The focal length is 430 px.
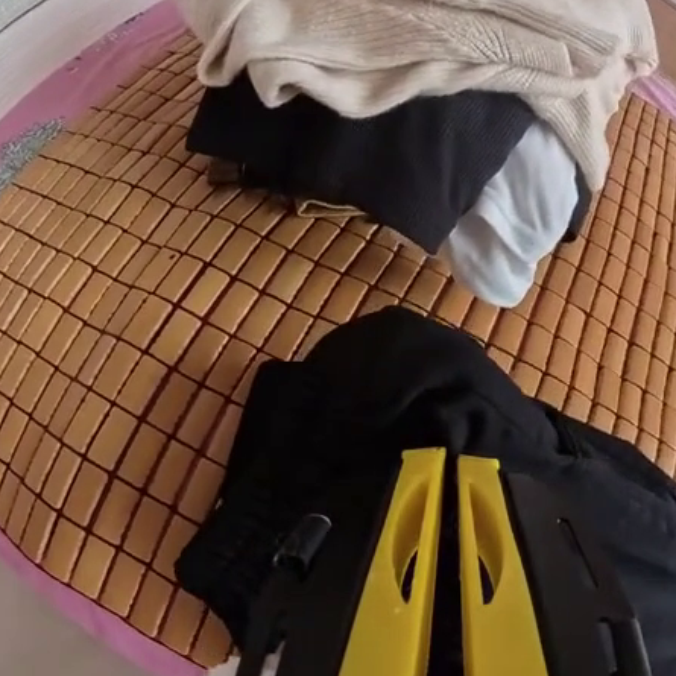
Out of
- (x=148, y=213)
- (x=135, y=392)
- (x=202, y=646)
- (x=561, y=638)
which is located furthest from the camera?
(x=148, y=213)

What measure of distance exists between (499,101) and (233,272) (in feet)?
0.63

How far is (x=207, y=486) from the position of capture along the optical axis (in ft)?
0.78

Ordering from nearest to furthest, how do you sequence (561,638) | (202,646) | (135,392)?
(561,638) → (202,646) → (135,392)

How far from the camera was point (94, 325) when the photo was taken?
0.936 ft

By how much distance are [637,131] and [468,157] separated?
42.1 centimetres

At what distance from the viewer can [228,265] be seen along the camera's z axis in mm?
299

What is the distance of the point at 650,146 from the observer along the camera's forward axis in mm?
419

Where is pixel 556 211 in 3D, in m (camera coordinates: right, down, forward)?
(0.112, -0.074, 0.210)

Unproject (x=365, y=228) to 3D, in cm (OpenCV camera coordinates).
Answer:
(1.8, -8.1, 32.0)

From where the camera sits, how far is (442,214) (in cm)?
20.9

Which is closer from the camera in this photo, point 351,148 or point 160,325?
point 351,148

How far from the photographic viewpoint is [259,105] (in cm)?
22.2

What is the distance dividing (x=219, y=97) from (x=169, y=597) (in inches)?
11.13

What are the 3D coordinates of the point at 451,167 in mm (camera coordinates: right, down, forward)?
(50, -85, 200)

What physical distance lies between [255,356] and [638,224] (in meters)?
0.37

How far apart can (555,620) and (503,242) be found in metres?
0.20

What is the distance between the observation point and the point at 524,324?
28.8 centimetres

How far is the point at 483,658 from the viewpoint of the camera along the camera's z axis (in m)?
0.05

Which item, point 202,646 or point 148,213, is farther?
point 148,213

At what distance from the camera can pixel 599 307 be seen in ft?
0.99

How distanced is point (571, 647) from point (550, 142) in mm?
231

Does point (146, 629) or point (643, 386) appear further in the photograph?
point (643, 386)
